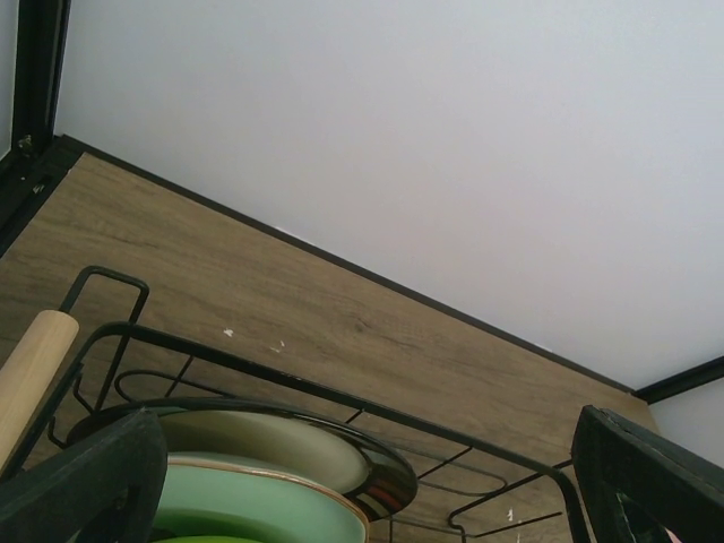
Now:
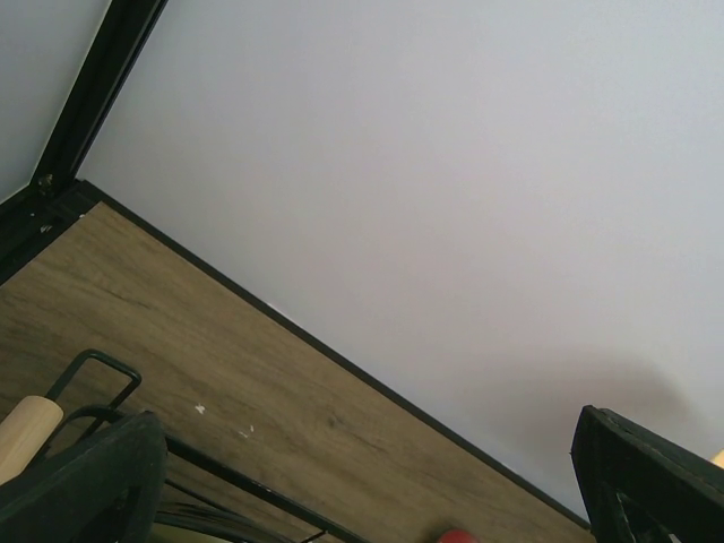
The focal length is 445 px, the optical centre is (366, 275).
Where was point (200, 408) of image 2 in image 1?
[229, 332]
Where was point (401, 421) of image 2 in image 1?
[428, 318]
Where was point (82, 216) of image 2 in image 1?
[69, 170]
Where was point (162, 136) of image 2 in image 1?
[125, 69]
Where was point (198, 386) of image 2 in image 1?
[222, 312]
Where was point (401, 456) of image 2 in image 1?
[433, 350]
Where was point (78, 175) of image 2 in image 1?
[56, 131]
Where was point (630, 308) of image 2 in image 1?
[645, 158]
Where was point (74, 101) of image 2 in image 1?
[23, 46]
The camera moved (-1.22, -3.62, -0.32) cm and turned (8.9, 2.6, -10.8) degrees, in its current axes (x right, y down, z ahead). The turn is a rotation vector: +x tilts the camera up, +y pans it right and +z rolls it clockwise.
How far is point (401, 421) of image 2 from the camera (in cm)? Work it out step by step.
In image 1: (428, 318)
Lens distortion: small
Corrected for the turn = (428, 318) rotated by (-8.9, -2.6, 10.8) degrees = (393, 398)
Disparity in y = 398 - 421 = -23 px
Pixels from centre = 398 - 275 = 123 px
Depth = (focal length * move down - pixels from centre * move ahead) / disparity = (445 * (-3.62) - 123 * (-0.32)) / (-23) = (-1610.9 - (-39.36)) / (-23) = -1571.54 / (-23) = 68.3 cm
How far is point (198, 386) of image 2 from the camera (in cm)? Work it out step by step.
In image 1: (222, 312)
Lens distortion: small
Corrected for the turn = (222, 312) rotated by (-8.9, -2.6, 10.8) degrees = (185, 353)
Disparity in y = 353 - 386 = -33 px
Pixels from centre = 353 - 275 = 78 px
Depth = (focal length * move down - pixels from centre * move ahead) / disparity = (445 * (-3.62) - 78 * (-0.32)) / (-33) = (-1610.9 - (-24.96)) / (-33) = -1585.94 / (-33) = 48.1 cm
